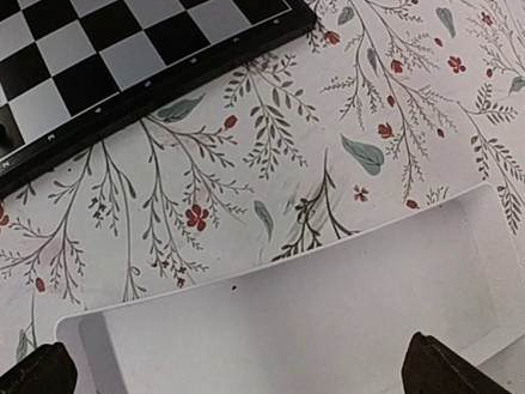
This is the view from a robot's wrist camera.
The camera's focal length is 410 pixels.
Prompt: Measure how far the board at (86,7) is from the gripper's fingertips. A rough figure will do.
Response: about 9 inches

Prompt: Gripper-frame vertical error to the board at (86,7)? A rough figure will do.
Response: up 3 inches

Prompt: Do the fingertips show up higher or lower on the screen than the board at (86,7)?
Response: lower

